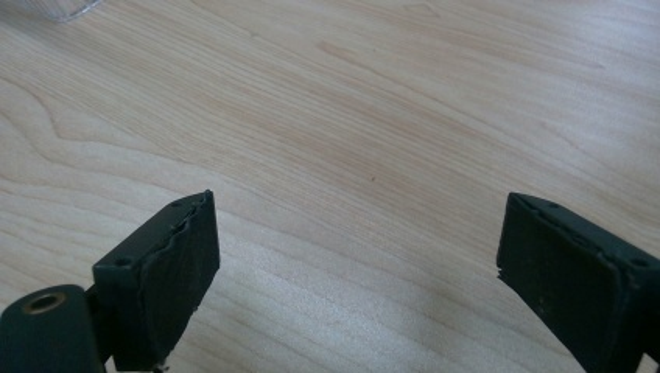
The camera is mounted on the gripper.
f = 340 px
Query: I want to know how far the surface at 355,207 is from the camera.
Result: 5.3 inches
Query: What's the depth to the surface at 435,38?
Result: 7.4 inches
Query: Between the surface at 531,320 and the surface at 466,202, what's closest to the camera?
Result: The surface at 531,320
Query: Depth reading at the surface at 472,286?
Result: 4.8 inches
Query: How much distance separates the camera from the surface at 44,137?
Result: 5.6 inches
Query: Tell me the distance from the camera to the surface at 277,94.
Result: 6.4 inches
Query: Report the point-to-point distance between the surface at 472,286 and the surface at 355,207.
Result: 2.0 inches
